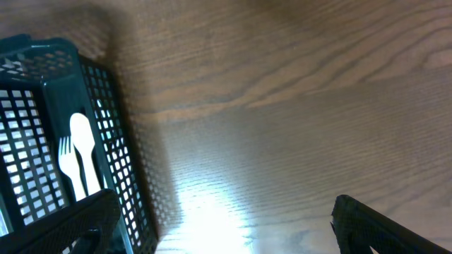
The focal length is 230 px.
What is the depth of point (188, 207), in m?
0.319
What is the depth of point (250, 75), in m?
0.293
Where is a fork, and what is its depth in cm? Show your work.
Pixel: (68, 163)
Edges: (61, 171), (78, 166)
Span in the image = √((78 − 61)² + (171 − 166)²) = 18 px
Physical span ≈ 2.5 cm
Depth = focal length × physical span ÷ span in the image = 230 × 2.5 ÷ 18 = 31.9 cm
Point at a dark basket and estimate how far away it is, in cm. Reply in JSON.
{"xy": [55, 85], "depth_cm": 30.7}
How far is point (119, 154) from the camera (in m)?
0.272
